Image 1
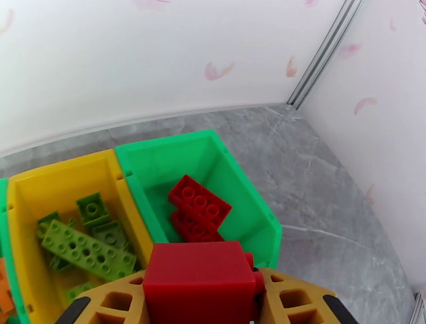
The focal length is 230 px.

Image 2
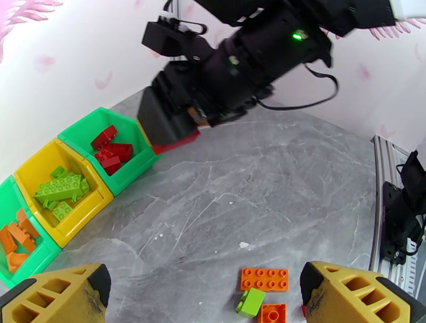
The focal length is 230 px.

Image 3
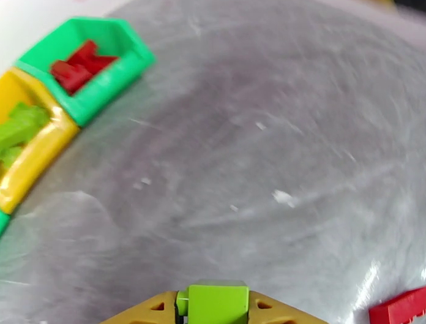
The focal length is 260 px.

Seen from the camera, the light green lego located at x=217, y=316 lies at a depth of 0.070 m.
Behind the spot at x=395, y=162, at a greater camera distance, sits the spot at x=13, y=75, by 0.044 m.
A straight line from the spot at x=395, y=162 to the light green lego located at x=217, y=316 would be 0.241 m long.
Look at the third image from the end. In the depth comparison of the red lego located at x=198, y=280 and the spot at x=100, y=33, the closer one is the red lego located at x=198, y=280.
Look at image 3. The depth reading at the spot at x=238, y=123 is 0.251 m.
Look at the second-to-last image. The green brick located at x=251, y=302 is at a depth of 0.215 m.
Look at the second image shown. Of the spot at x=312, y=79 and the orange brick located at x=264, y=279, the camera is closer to the orange brick located at x=264, y=279.
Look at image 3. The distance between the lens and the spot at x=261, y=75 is 0.287 m.
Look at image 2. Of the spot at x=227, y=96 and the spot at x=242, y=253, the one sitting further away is the spot at x=242, y=253.
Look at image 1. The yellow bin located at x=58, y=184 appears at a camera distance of 0.184 m.
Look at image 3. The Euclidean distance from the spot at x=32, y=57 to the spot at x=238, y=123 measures 0.311 m.
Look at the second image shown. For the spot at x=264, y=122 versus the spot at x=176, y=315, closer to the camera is the spot at x=176, y=315.
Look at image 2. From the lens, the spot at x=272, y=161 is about 0.422 m away.
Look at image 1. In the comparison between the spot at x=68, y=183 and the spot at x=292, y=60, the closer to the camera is the spot at x=68, y=183.
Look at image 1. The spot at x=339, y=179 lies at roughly 0.433 m from the camera.
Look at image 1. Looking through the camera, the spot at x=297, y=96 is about 0.570 m away.
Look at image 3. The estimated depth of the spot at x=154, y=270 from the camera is 0.184 m.
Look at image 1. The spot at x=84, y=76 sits 0.255 m from the camera.
